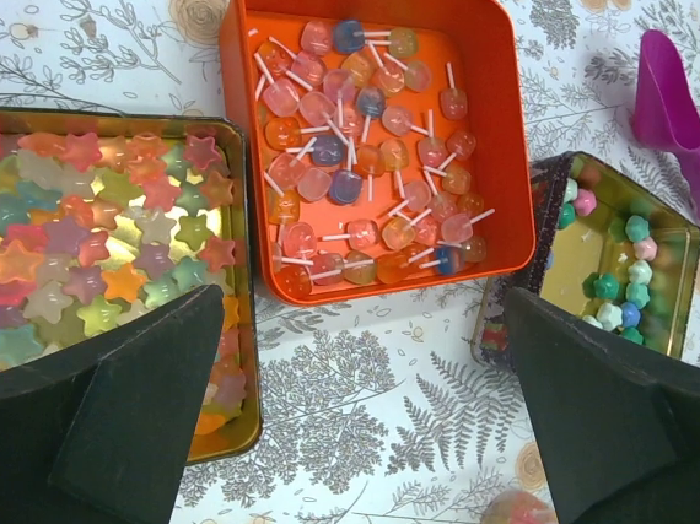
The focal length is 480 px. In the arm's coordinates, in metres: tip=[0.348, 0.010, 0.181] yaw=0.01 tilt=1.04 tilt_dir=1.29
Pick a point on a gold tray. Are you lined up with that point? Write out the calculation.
Gold tray: at (236, 437)
Going straight down, the gripper lands at: (271, 292)
Offset right in the picture ≈ -0.011 m
Offset up in the picture ≈ -0.077 m
Picture right, in the arm's axes = (cos(yaw), sin(yaw)) = (cos(0.01), sin(0.01)) = (1.000, 0.010)
Picture up, in the arm's axes = (-sin(yaw), cos(yaw)) = (-0.010, 1.000)
Move = offset right × picture right + offset up × picture up = -0.011 × (1.000, 0.010) + (-0.077) × (-0.010, 1.000) = (-0.010, -0.077) m
Target = tip + move = (0.348, 0.010) + (-0.010, -0.077) = (0.338, -0.067) m
Distance to move = √((-0.010)² + (-0.077)²) = 0.078 m
Lined up (within 0.02 m)? 0.078 ≥ 0.02, so no
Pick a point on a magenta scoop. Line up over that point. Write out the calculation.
Magenta scoop: at (667, 122)
Going straight down, the gripper lands at: (271, 292)
Offset right in the picture ≈ 0.345 m
Offset up in the picture ≈ 0.147 m
Picture right, in the arm's axes = (cos(yaw), sin(yaw)) = (cos(0.01), sin(0.01)) = (1.000, 0.010)
Picture up, in the arm's axes = (-sin(yaw), cos(yaw)) = (-0.010, 1.000)
Move = offset right × picture right + offset up × picture up = 0.345 × (1.000, 0.010) + 0.147 × (-0.010, 1.000) = (0.344, 0.150) m
Target = tip + move = (0.348, 0.010) + (0.344, 0.150) = (0.692, 0.160) m
Distance to move = √(0.344² + 0.150²) = 0.375 m
Lined up already (within 0.02 m)? 0.375 ≥ 0.02, so no
